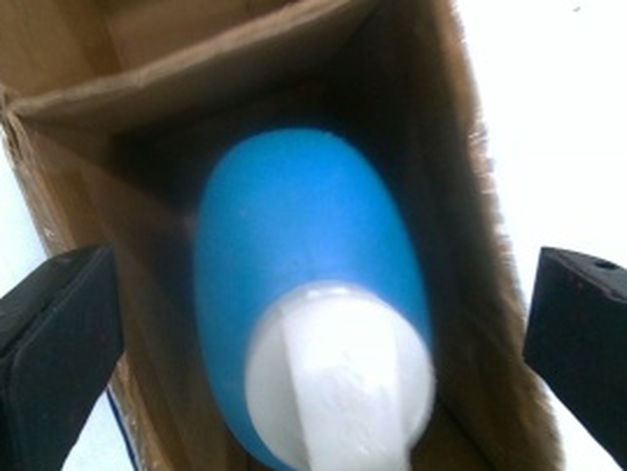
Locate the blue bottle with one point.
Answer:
(308, 294)

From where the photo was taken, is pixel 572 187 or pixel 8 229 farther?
pixel 572 187

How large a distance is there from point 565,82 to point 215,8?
19.8 centimetres

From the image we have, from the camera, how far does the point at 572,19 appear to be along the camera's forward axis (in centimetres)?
28.9

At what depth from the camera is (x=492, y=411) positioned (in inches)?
6.25

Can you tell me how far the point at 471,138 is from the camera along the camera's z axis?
13.7 centimetres

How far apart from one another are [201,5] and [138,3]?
34 mm

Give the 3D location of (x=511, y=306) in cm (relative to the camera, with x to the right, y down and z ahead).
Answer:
(5.2, 1.9, 13.9)

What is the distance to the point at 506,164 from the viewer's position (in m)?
0.29

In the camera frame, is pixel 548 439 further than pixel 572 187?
No

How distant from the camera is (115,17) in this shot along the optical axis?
0.875 ft

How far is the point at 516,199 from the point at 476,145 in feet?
0.57

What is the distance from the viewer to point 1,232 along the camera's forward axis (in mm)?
273

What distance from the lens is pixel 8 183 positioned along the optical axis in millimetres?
271

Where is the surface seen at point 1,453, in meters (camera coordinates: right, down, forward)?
(-0.040, 0.028, 0.061)

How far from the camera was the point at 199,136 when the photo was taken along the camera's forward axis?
27.4cm

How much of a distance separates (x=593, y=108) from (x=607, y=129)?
0.01m

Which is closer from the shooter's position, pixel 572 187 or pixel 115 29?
pixel 115 29
